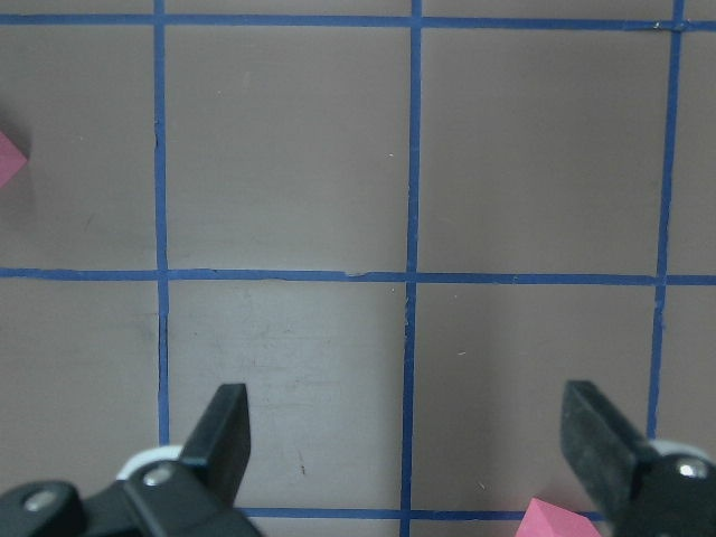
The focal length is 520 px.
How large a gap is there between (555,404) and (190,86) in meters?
0.46

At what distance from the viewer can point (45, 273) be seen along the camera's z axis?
1.650 feet

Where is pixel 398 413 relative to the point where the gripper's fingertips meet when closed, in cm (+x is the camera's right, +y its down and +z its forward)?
(2.0, 10.5, 35.4)

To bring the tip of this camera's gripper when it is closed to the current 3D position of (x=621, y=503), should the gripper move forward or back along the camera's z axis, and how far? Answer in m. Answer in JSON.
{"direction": "back", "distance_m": 0.052}

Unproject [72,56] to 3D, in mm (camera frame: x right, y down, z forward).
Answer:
(-276, -197, 487)

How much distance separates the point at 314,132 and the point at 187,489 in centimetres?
43.1

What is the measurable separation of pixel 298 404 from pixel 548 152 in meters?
0.34

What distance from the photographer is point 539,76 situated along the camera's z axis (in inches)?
19.19

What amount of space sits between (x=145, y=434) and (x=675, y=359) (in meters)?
0.52

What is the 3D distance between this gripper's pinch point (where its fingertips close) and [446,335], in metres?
0.35

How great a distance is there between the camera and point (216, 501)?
0.09m

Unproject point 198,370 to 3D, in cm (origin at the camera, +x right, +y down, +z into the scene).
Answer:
(-16.4, 10.2, 51.1)

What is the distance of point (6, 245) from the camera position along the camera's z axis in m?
0.50

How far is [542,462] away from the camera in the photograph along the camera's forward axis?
0.52m

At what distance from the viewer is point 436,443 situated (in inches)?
20.30

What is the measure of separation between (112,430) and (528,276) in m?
0.43

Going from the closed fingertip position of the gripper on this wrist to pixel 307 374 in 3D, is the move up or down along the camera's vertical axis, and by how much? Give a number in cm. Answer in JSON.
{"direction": "down", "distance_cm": 6.6}

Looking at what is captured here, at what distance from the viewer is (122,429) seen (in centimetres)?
51.5

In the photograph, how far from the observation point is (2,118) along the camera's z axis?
0.49 m

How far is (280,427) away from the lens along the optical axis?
515 mm

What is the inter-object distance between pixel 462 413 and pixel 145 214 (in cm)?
36.1

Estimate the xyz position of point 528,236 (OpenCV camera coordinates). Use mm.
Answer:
(154, -29, 499)
